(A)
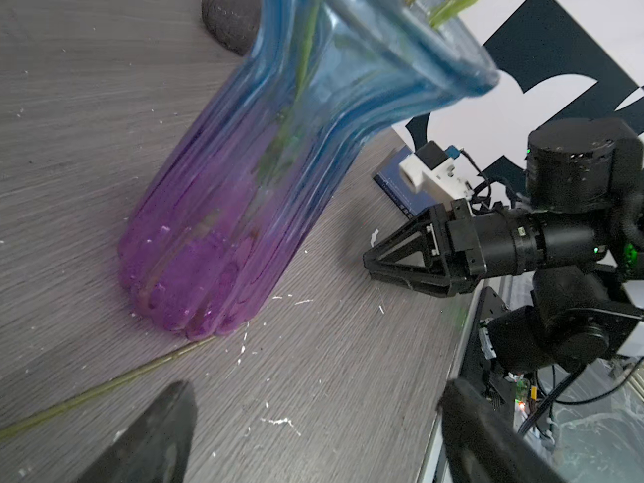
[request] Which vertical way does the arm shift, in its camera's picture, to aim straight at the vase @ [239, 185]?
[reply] Up
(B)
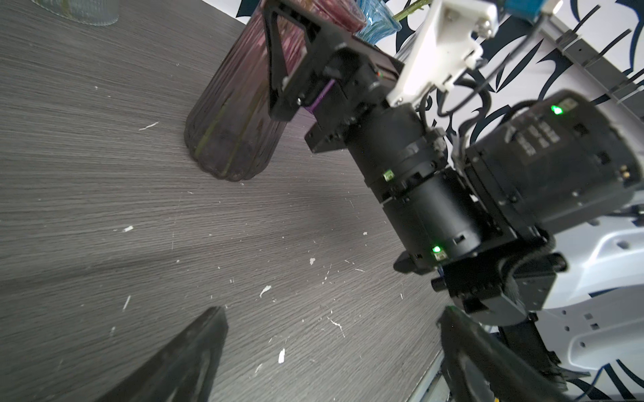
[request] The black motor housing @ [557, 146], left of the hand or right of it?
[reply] Right
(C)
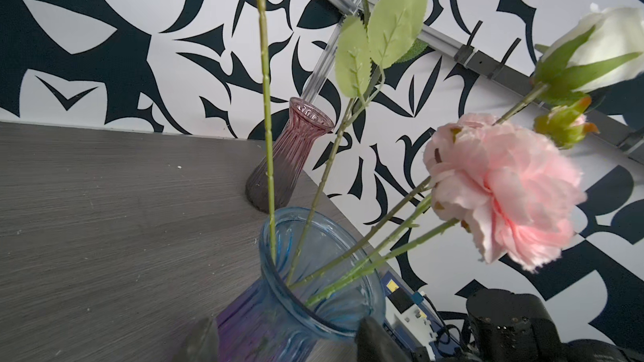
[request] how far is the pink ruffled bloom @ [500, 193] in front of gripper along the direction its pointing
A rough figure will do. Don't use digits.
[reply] Five centimetres
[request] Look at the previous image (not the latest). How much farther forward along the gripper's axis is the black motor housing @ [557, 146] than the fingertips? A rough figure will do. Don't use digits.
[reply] Four centimetres
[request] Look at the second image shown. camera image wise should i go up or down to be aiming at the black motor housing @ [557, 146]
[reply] Up
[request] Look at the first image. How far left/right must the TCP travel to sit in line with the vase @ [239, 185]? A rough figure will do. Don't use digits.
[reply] Left: three centimetres
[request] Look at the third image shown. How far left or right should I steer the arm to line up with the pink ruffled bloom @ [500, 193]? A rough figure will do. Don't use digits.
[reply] Right: eleven centimetres
